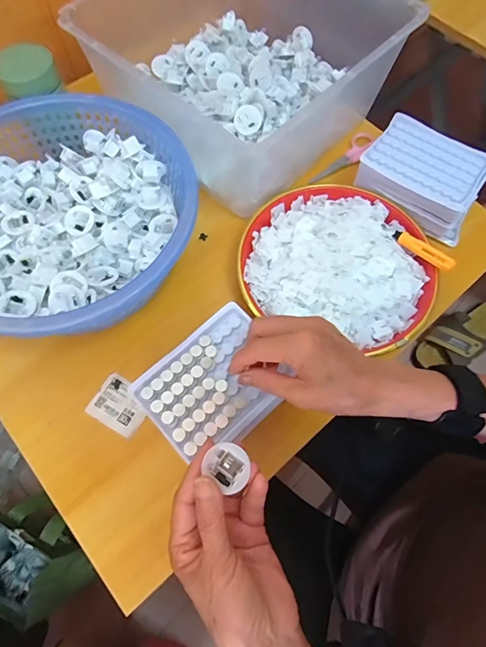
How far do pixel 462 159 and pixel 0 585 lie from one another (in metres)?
0.886

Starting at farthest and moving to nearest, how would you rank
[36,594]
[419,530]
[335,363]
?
[36,594]
[419,530]
[335,363]

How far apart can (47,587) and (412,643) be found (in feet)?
1.606

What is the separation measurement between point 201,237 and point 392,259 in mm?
223

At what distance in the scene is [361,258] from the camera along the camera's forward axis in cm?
45.2

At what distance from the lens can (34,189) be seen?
461 millimetres

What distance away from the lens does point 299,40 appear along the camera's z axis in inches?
22.03

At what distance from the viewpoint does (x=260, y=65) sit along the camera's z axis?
531 mm

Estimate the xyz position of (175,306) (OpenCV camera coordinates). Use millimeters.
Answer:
(-79, -20, 475)

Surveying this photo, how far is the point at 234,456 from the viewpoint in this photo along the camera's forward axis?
28.2 cm

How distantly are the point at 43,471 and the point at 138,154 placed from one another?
33.8 cm

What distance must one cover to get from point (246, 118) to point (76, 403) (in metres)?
0.380

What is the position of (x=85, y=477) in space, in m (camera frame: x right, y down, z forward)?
(-0.151, 0.148, 0.393)

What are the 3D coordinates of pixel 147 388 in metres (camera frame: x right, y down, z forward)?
(-0.084, 0.057, 0.361)

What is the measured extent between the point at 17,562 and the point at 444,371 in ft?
2.273

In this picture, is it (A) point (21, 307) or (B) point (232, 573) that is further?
(A) point (21, 307)

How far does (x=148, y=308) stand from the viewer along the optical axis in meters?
0.468

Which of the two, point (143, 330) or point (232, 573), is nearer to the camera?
point (232, 573)

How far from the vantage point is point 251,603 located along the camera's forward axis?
0.245 m

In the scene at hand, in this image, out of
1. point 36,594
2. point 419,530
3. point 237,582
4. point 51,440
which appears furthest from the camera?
point 36,594

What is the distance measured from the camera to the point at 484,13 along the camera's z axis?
668 millimetres

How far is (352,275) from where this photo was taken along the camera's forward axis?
0.449 metres

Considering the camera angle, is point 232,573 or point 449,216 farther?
point 449,216
